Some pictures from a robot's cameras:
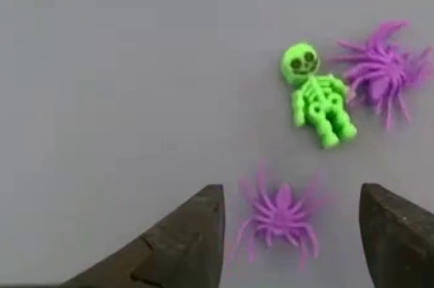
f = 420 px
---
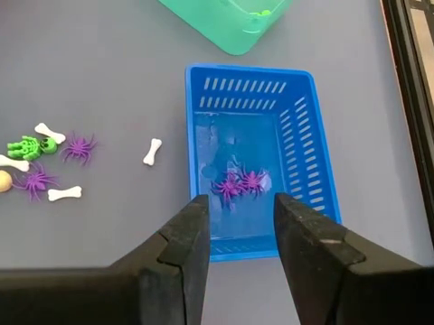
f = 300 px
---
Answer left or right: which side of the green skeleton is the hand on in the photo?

right

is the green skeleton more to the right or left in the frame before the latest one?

right

